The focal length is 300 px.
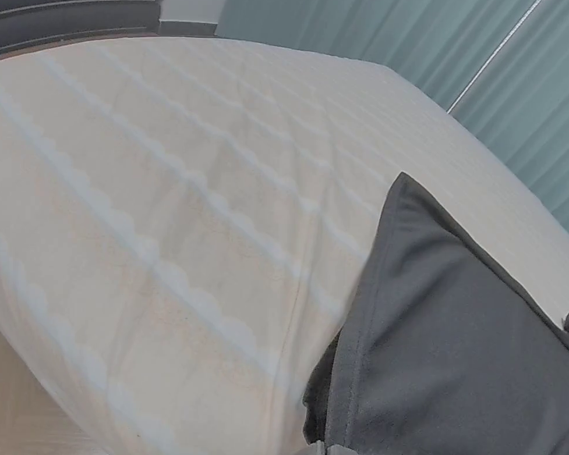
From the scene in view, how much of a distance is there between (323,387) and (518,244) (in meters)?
0.57

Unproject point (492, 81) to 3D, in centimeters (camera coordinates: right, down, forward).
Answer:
(98.8, -78.5, 126.6)

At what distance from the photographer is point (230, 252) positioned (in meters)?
0.23

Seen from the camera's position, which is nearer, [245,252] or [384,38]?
[245,252]

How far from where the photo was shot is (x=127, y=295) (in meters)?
0.17

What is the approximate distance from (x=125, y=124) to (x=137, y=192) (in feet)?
0.33

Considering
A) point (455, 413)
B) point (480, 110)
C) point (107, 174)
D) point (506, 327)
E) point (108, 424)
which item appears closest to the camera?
point (108, 424)

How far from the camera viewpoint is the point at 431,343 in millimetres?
222

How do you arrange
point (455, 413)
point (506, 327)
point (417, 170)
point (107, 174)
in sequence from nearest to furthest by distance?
1. point (455, 413)
2. point (107, 174)
3. point (506, 327)
4. point (417, 170)

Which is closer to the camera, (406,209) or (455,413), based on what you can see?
(455,413)

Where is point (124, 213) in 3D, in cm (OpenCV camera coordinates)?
(-11.5, -1.4, 21.1)

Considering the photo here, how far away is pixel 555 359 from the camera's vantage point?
0.29m

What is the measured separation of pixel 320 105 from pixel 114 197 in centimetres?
39.2

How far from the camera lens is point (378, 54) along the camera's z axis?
156.9cm

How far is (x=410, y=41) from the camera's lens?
1437 mm

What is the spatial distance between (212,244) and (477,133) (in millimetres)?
1661

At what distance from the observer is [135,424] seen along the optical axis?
0.444 feet

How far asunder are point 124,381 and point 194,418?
1.73 inches

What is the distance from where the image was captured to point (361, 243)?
0.961 ft

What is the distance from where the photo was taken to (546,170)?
123.5 centimetres

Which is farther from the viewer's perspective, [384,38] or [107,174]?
[384,38]

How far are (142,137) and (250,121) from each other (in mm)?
137

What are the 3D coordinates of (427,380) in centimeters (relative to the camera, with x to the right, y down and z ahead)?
(10.9, 11.4, 19.5)
